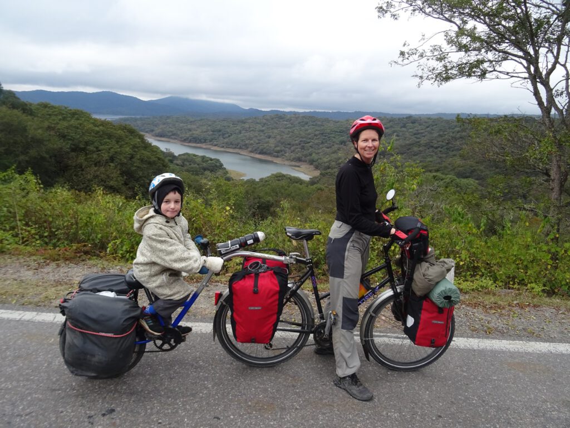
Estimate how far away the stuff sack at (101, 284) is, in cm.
248.0
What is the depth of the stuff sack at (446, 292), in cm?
243.8
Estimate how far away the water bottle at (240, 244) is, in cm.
247.9
